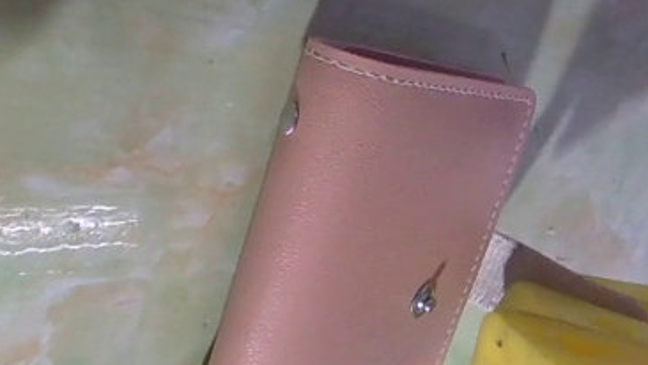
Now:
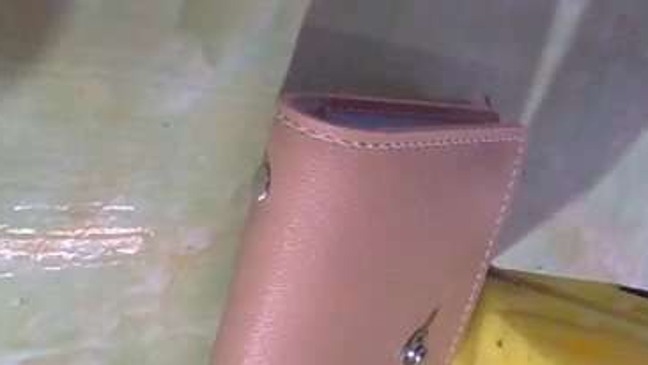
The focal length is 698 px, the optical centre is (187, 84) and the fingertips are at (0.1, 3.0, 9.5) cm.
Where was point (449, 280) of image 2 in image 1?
[459, 232]
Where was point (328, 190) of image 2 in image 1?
[352, 123]
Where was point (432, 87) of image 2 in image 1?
[451, 41]
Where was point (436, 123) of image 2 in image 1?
[453, 75]
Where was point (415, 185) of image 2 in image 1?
[432, 128]
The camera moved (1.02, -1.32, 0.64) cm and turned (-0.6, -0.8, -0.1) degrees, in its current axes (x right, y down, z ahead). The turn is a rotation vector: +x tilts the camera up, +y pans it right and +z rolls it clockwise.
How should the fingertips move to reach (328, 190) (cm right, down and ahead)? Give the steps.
Match in image 1: (352, 123)
Lens distortion: small
With the camera's turn undone = (352, 123) rotated by (0.6, 0.8, 0.1) degrees = (362, 116)
Parallax in y = 116 - 190 = -74 px
Pixels from centre = 116 - 84 = 32 px
Depth = (focal length * move down - pixels from centre * move ahead) / parallax = (698 * (-1.32) - 32 * 0.64) / (-74) = (-921.36 - 20.48) / (-74) = -941.84 / (-74) = 12.7 cm
Right of the camera = (x - centre x) * depth / focal length = (328 - 187) * 12.7 / 698 = 2.6 cm
Down from the camera = (y - centre y) * depth / focal length = (190 - 84) * 12.7 / 698 = 1.9 cm
From the fingertips = (right, down, depth) - fingertips = (2.6, 1.9, 12.7) - (0.1, 3.0, 9.5) = (2.5, -1.1, 3.2) cm
Between the fingers? no
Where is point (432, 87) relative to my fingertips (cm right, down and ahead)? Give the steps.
Match in image 1: (451, 41)
Lens distortion: small
With the camera's turn undone = (451, 41) rotated by (0.6, 0.8, 0.1) degrees = (462, 34)
Parallax in y = 34 - 87 = -53 px
Pixels from centre = 34 - 84 = -50 px
Depth = (focal length * move down - pixels from centre * move ahead) / parallax = (698 * (-1.32) - (-50) * 0.64) / (-53) = (-921.36 - (-32)) / (-53) = -889.36 / (-53) = 16.8 cm
Right of the camera = (x - centre x) * depth / focal length = (432 - 187) * 16.8 / 698 = 5.9 cm
Down from the camera = (y - centre y) * depth / focal length = (87 - 84) * 16.8 / 698 = 0.1 cm
From the fingertips = (right, down, depth) - fingertips = (5.9, 0.1, 16.8) - (0.1, 3.0, 9.5) = (5.8, -2.9, 7.3) cm
Between the fingers? no
